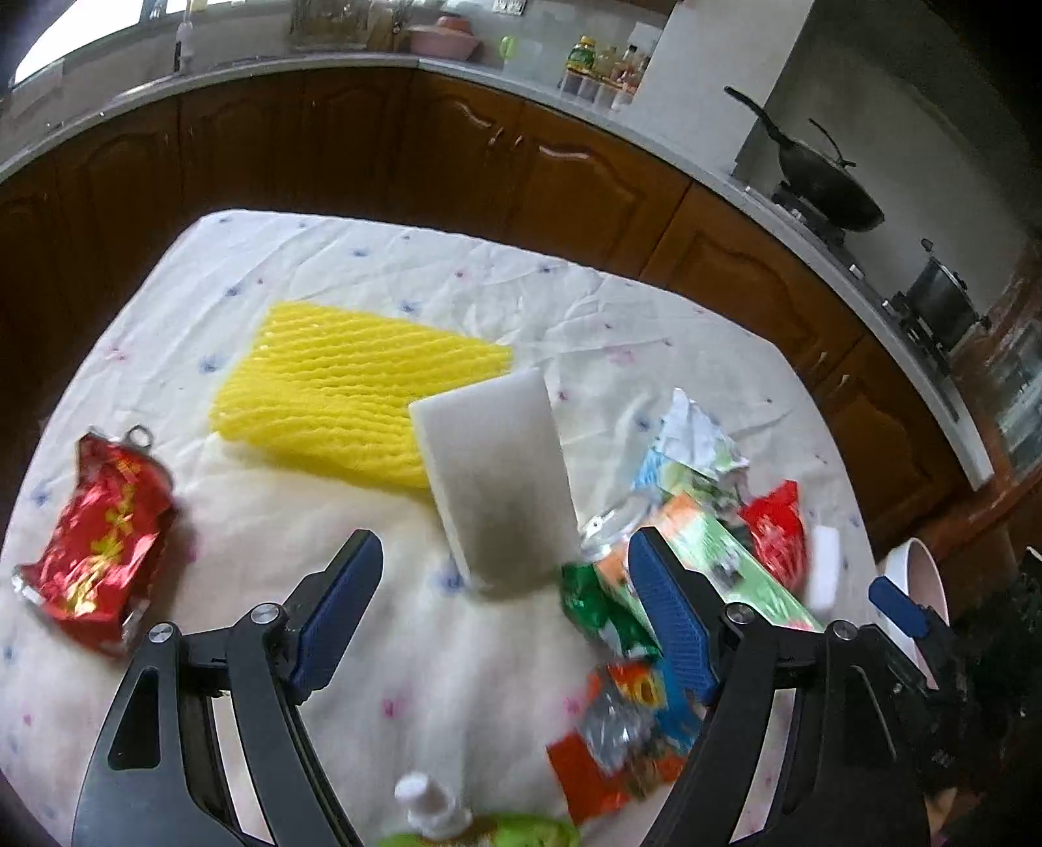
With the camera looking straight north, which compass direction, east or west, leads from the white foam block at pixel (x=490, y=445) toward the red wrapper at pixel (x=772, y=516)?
east
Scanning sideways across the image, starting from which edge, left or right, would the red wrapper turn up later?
left
